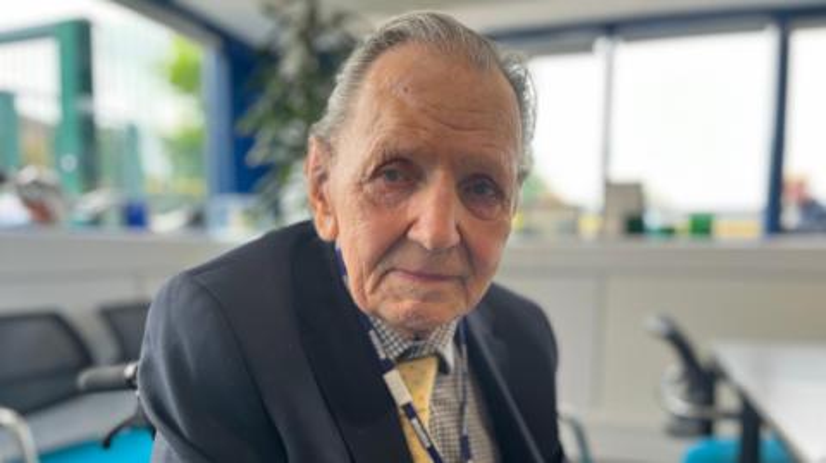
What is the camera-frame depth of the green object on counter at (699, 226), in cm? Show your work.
Edge pixels: (689, 224), (712, 224)
True size parallel to the image plane: about 14.4 cm
Size in the image = 712 - 689 = 23 px
Focal length: about 510 px
Depth = focal length * true size / size in the image = 510 * 14.4 / 23 = 319.3 cm
